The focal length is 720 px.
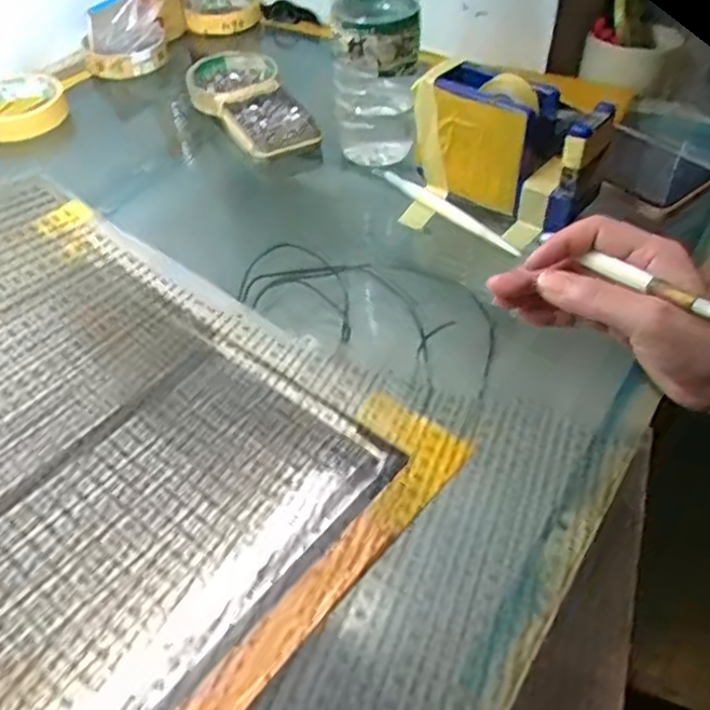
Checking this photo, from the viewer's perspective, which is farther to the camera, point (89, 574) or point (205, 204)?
point (205, 204)

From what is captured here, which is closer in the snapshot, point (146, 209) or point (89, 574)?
point (89, 574)

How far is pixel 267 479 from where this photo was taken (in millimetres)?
361

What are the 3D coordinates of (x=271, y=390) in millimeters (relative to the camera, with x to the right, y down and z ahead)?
(-47, 20, 405)

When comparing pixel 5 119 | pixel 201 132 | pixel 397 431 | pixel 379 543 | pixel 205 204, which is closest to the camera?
pixel 379 543

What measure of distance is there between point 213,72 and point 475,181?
0.306 m

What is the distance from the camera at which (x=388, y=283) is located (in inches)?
28.53

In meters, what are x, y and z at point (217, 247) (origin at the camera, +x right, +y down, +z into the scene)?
(-0.197, -0.153, 1.025)

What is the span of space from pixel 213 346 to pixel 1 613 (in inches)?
6.90

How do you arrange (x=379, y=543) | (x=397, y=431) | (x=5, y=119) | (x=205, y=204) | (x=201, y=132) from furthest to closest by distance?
(x=205, y=204) → (x=201, y=132) → (x=5, y=119) → (x=397, y=431) → (x=379, y=543)

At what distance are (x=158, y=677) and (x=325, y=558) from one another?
0.085 metres

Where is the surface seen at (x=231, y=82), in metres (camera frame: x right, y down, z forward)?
(-0.117, -0.259, 0.680)

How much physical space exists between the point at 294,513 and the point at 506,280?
0.178 metres

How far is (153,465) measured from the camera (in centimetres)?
37.5

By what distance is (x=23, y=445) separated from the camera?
386 millimetres

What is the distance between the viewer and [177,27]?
797 mm

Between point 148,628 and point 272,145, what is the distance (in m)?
0.410

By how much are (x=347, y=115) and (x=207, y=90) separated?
17.3 cm

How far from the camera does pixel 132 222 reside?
1.062m

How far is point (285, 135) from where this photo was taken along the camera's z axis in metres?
0.620

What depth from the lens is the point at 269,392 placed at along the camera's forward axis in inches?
15.90

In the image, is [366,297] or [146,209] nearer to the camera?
[366,297]

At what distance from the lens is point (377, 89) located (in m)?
0.596
